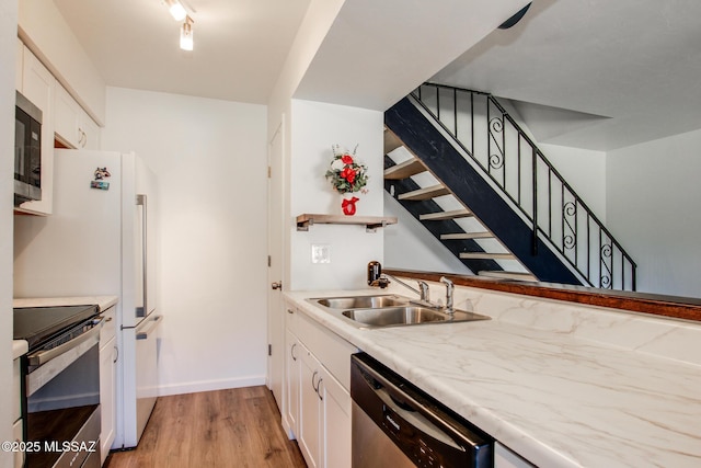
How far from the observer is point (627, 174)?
4.32 metres

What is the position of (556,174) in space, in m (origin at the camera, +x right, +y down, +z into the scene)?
(1.79, -0.51, 3.22)

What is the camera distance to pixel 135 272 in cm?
221

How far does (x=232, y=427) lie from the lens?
248 cm

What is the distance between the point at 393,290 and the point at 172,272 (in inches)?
75.2

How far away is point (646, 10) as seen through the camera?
191 centimetres

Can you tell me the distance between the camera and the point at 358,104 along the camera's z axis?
2371 millimetres

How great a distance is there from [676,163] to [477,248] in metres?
2.51

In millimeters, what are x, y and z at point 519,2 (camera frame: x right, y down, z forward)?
(625, -854, 1370)

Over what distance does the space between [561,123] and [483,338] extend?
334 cm

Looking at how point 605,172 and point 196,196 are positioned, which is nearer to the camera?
point 196,196

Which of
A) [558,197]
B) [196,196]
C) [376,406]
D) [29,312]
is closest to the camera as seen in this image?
[376,406]

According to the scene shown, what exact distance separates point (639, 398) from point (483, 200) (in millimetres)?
2129

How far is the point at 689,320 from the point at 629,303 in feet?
0.45

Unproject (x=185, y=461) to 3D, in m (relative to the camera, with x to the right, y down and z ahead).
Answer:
(-0.93, 1.29, 2.09)

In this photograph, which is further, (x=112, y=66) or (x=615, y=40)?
(x=112, y=66)

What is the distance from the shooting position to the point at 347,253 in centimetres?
242

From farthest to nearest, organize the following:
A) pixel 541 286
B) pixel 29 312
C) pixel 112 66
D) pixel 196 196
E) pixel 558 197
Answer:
1. pixel 558 197
2. pixel 196 196
3. pixel 112 66
4. pixel 29 312
5. pixel 541 286

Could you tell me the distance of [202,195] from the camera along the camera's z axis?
10.3ft

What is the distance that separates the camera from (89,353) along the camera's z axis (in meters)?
1.72

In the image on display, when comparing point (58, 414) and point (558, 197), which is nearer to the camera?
point (58, 414)

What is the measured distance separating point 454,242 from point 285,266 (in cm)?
171

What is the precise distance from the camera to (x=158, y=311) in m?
2.91
